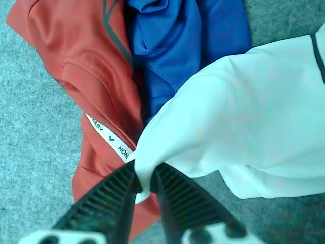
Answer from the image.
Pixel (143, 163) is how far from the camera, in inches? 4.9 inches.
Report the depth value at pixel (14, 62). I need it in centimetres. 28.4 centimetres.
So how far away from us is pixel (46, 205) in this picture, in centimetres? 26.8 centimetres.
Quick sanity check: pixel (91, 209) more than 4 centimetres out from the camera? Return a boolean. True
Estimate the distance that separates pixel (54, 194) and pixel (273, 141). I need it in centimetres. 23.8 centimetres.
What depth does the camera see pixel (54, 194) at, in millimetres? 265 millimetres.
